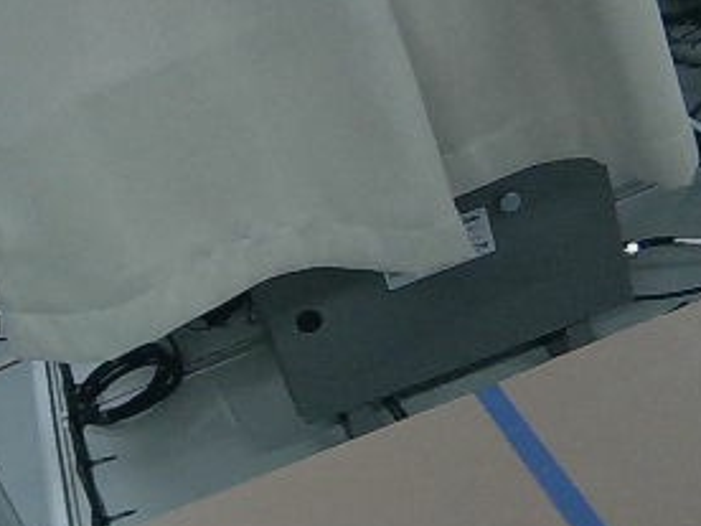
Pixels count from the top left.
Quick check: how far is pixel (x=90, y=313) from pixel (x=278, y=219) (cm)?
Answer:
19.0 centimeters
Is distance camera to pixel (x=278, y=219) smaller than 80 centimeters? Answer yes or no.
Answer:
no
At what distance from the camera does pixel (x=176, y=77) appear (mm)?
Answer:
985 millimeters
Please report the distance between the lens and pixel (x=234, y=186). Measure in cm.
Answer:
105.0 centimeters
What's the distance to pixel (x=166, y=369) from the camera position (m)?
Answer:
1.930 meters
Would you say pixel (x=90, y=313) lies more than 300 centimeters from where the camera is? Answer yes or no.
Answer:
no
